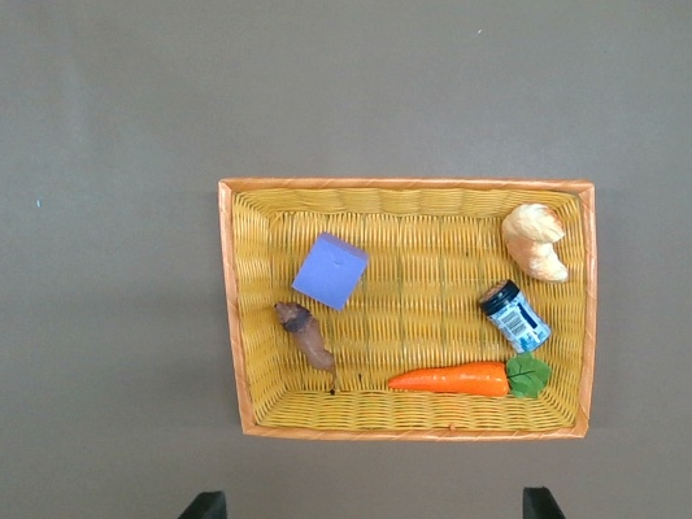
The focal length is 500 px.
Before the grasp: does the yellow basket seen at (239, 313) fit within a 24 inches grip aperture? (yes/no)
Answer:
yes
The yellow basket seen at (239, 313) is how far from the camera? No need to be exact.
Answer:
21 inches
